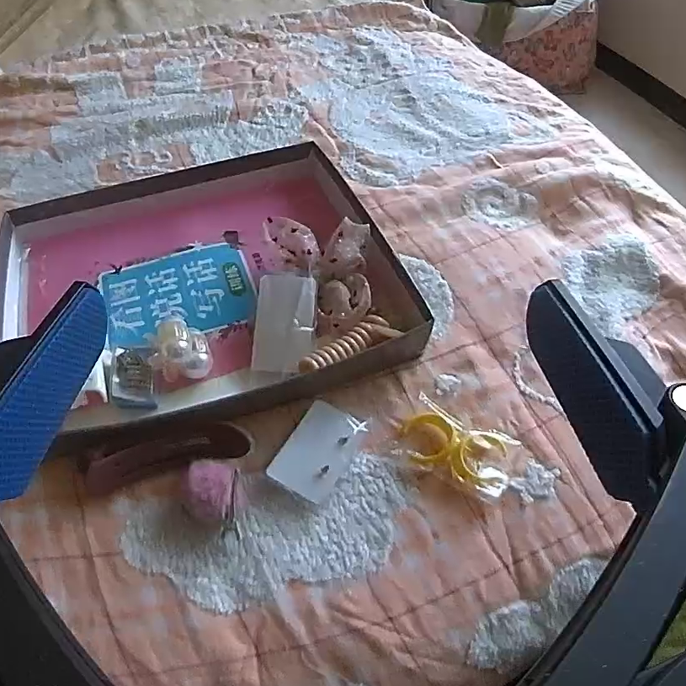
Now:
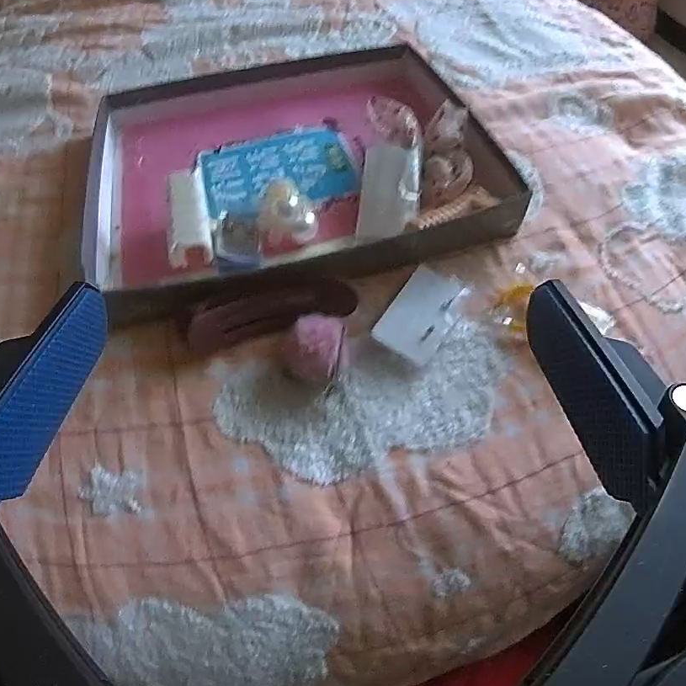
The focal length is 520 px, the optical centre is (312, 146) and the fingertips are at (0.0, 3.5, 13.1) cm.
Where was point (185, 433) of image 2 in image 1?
[96, 565]
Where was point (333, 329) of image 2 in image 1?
[224, 475]
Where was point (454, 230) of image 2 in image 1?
[349, 365]
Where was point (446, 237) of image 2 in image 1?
[342, 372]
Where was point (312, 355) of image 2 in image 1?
[204, 502]
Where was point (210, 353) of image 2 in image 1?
[113, 491]
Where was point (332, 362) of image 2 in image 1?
[225, 506]
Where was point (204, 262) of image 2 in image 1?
[101, 402]
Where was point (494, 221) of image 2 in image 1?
[393, 352]
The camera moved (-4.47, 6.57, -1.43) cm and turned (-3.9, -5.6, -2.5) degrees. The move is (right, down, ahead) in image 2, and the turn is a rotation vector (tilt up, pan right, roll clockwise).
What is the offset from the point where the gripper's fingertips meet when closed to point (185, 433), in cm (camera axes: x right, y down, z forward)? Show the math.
Match in image 1: (96, 565)
Lens distortion: too large to triangulate
Estimated depth: about 25.2 cm
Right of the camera: about -7.1 cm
Down from the camera: about 16.1 cm
From the fingertips = (right, down, depth) - fingertips = (-7.1, 16.1, 25.2) - (0.0, 3.5, 13.1) = (-7.1, 12.6, 12.1) cm
Is that point where the fingertips would close? no
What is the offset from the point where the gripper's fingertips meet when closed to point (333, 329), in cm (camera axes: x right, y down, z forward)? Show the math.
Match in image 1: (224, 475)
Lens distortion: too large to triangulate
Estimated depth: about 28.1 cm
Right of the camera: about 1.2 cm
Down from the camera: about 10.4 cm
From the fingertips = (right, down, depth) - fingertips = (1.2, 10.4, 28.1) - (0.0, 3.5, 13.1) = (1.2, 6.9, 15.0) cm
Is that point where the fingertips would close? no
